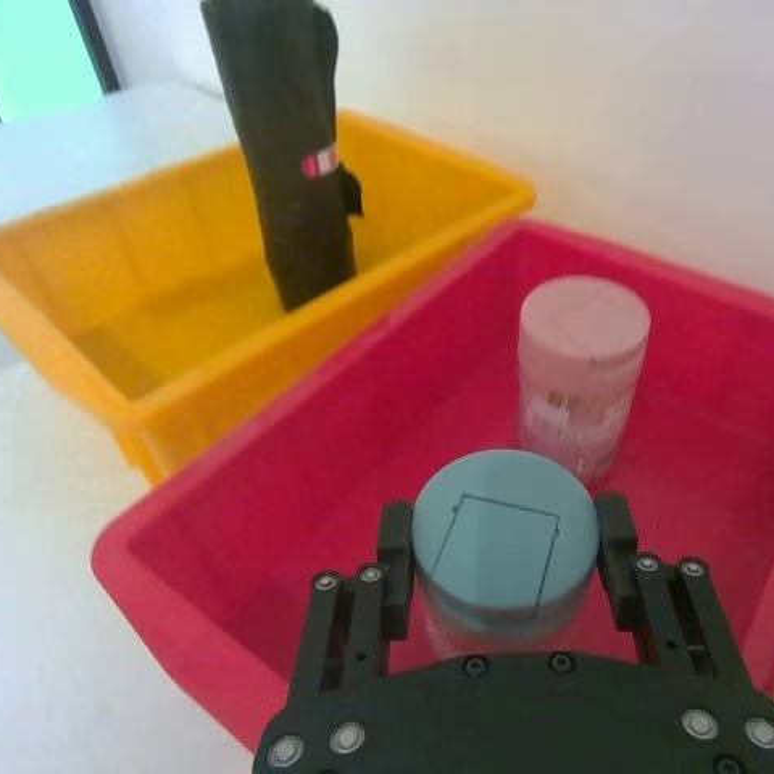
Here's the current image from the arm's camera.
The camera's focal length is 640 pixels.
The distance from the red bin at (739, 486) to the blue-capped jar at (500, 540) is 155 millimeters.
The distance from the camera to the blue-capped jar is 168 millimeters.
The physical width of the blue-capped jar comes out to 49 millimeters.
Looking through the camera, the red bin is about 279 millimeters away.
